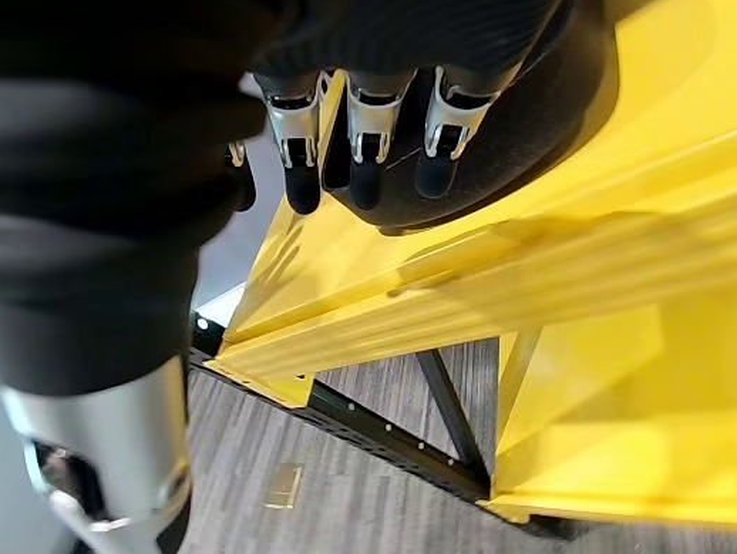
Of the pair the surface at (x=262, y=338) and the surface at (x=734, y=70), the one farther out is the surface at (x=262, y=338).
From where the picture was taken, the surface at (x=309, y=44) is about 7.8 centimeters away.
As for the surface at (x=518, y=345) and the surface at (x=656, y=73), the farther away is the surface at (x=518, y=345).
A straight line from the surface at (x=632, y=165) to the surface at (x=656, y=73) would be 4.3 centimeters long.
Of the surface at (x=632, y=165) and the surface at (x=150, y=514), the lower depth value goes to the surface at (x=150, y=514).
